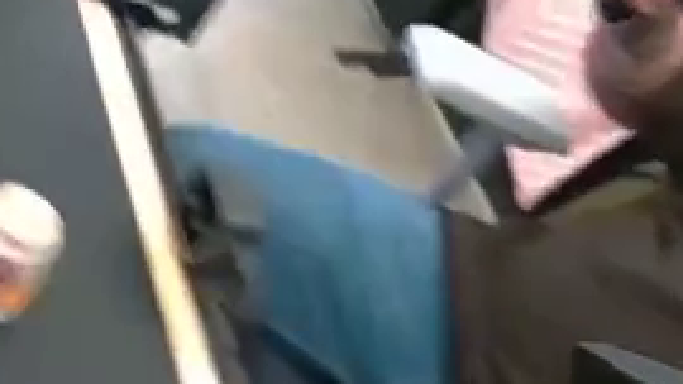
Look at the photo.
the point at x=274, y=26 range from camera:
233.1 centimeters
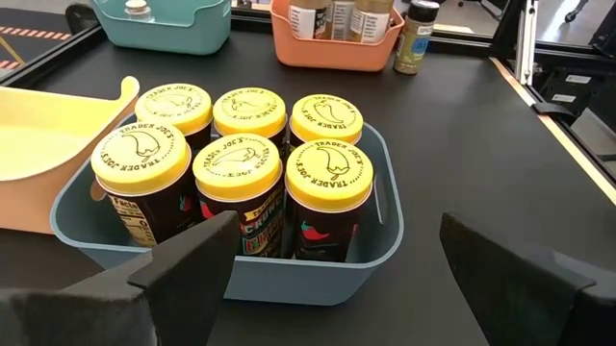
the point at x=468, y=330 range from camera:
22.3 centimeters
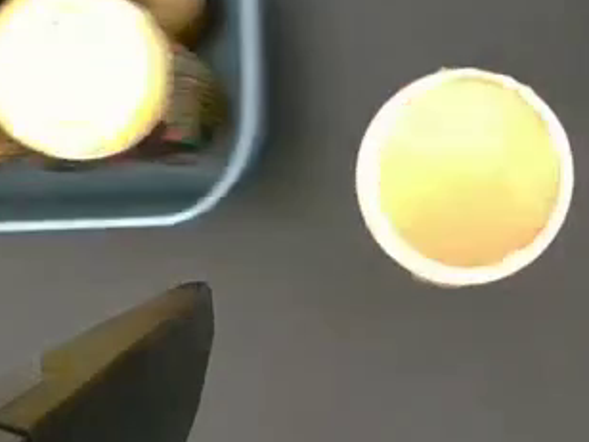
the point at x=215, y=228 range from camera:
28.7 centimeters
